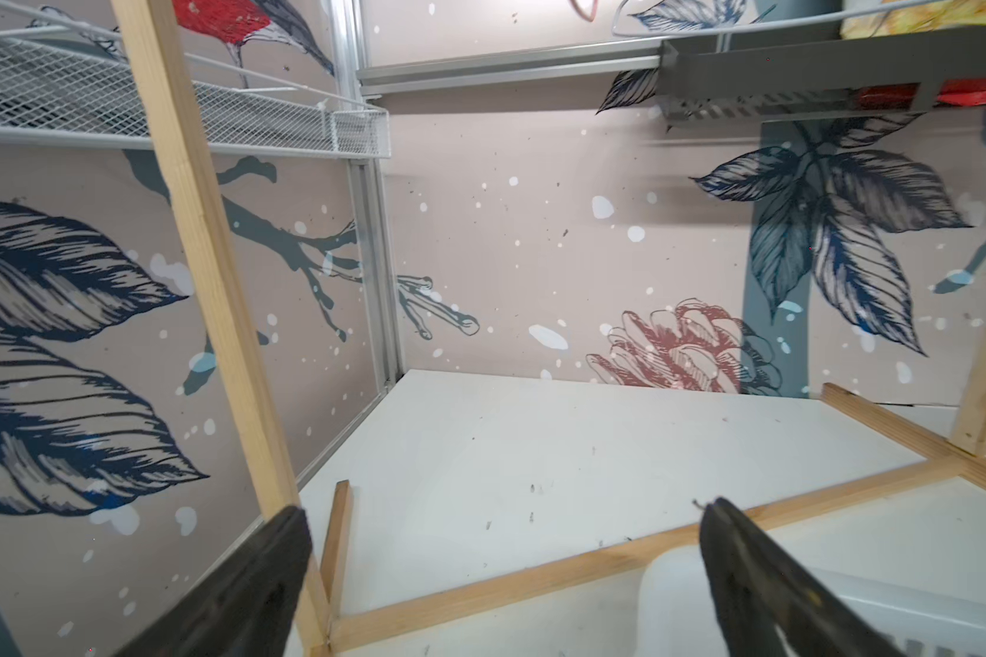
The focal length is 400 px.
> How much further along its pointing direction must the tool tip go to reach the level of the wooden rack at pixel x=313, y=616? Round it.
About 7 cm
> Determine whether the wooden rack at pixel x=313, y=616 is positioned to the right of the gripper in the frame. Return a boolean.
False
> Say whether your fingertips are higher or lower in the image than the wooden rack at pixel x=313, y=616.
Higher
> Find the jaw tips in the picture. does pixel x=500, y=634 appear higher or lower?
Lower
